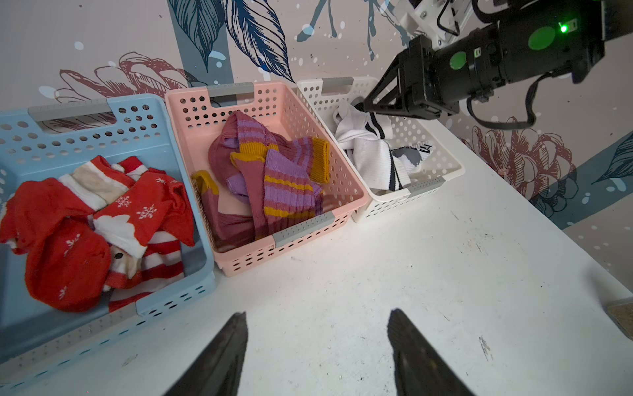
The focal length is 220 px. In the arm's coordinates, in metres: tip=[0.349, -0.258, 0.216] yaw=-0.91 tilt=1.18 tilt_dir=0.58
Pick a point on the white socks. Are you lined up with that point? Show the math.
White socks: pixel (373, 153)
Spot straight below the gripper: (279, 364)
Error right in the picture ≈ 0.115 m
Error up in the picture ≈ 0.251 m
Picture right, in the arm's axes = (cos(yaw), sin(yaw)) = (cos(-0.91), sin(-0.91)) = (0.614, -0.790)
Picture up, in the arm's axes = (-sin(yaw), cos(yaw)) = (0.790, 0.614)
Move = error right · picture right + error up · picture up = 0.115 · (0.614, -0.790) + 0.251 · (0.790, 0.614) = (0.269, 0.063) m
New position = tip + move = (0.349, -0.258) + (0.269, 0.063) = (0.618, -0.195) m
Length of the move = √(0.269² + 0.063²) = 0.276 m
Lined up (within 0.02 m)? 0.276 ≥ 0.02, so no
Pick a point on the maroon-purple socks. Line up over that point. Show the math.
Maroon-purple socks: pixel (281, 181)
Spot straight below the gripper: (279, 364)
Error right in the picture ≈ -0.023 m
Error up in the picture ≈ 0.207 m
Picture right, in the arm's axes = (cos(yaw), sin(yaw)) = (cos(-0.91), sin(-0.91)) = (0.614, -0.790)
Picture up, in the arm's axes = (-sin(yaw), cos(yaw)) = (0.790, 0.614)
Move = error right · picture right + error up · picture up = -0.023 · (0.614, -0.790) + 0.207 · (0.790, 0.614) = (0.149, 0.145) m
New position = tip + move = (0.349, -0.258) + (0.149, 0.145) = (0.498, -0.113) m
Length of the move = √(0.149² + 0.145²) = 0.208 m
Already lined up (within 0.02 m)? 0.208 ≥ 0.02, so no
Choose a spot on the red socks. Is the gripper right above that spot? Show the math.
Red socks: pixel (68, 239)
Spot straight below the gripper: (279, 364)
Error right in the picture ≈ -0.258 m
Error up in the picture ≈ 0.104 m
Picture right, in the arm's axes = (cos(yaw), sin(yaw)) = (cos(-0.91), sin(-0.91)) = (0.614, -0.790)
Picture up, in the arm's axes = (-sin(yaw), cos(yaw)) = (0.790, 0.614)
Move = error right · picture right + error up · picture up = -0.258 · (0.614, -0.790) + 0.104 · (0.790, 0.614) = (-0.076, 0.268) m
New position = tip + move = (0.349, -0.258) + (-0.076, 0.268) = (0.273, 0.010) m
Length of the move = √((-0.076)² + 0.268²) = 0.279 m
Lined up (within 0.02 m)? 0.279 ≥ 0.02, so no
